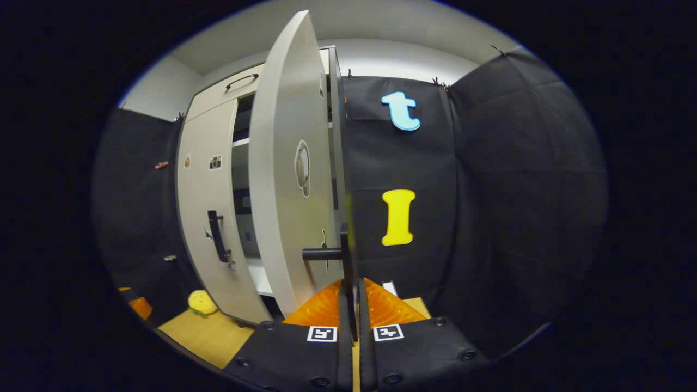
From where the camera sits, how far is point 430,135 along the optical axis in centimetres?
70.0

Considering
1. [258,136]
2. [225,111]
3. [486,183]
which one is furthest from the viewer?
[486,183]

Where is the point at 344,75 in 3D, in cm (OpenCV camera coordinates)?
(-2.4, -70.8, 66.1)

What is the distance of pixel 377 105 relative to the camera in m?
0.69

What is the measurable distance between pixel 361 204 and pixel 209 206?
54.6cm

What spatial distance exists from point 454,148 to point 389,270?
0.74m

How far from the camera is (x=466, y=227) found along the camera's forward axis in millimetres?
728

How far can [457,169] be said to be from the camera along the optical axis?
2.399 feet

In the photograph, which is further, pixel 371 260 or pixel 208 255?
pixel 371 260

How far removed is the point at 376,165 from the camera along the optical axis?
70.6 cm

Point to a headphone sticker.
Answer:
(302, 167)

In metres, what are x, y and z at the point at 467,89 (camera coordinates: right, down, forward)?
(0.688, -0.734, 0.629)

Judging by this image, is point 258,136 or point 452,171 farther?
point 452,171

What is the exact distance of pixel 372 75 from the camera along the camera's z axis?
0.67m

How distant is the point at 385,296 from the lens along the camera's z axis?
9.7cm

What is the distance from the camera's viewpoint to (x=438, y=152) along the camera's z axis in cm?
70.9

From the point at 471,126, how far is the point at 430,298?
1.13 metres

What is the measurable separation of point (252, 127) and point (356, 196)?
0.62m
